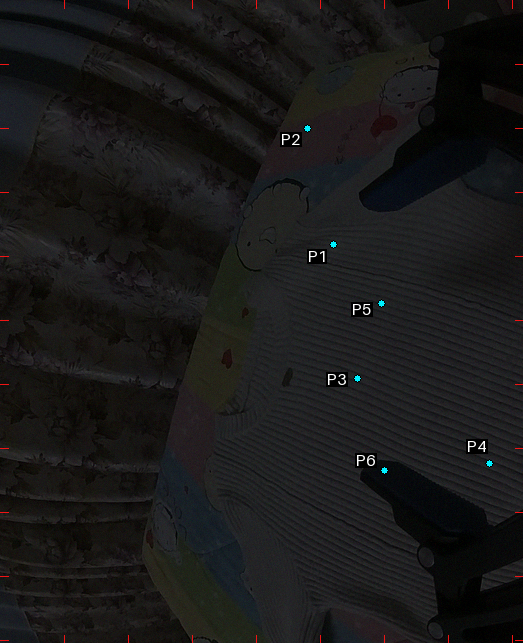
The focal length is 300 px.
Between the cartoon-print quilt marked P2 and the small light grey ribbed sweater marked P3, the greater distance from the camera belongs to the cartoon-print quilt.
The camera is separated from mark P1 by 29 cm.
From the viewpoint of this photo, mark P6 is 10 cm away.
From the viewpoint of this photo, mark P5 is 24 cm away.
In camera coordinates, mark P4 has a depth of 14 cm.
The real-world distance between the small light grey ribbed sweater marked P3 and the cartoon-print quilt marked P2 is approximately 38 cm.
